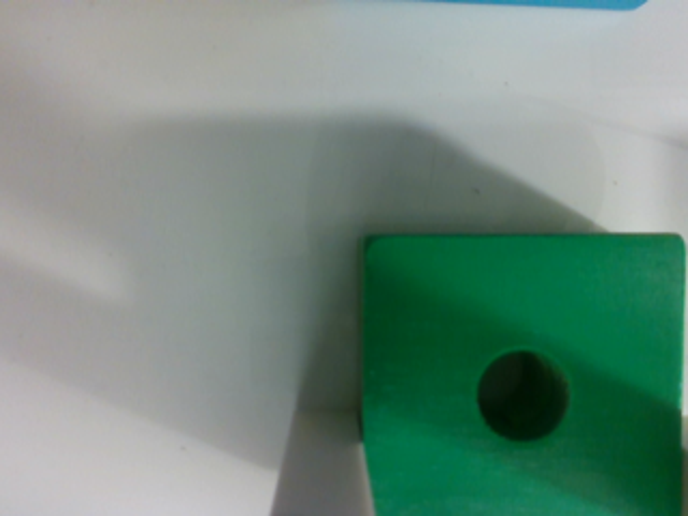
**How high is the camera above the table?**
about 152mm

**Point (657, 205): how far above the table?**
about 0mm

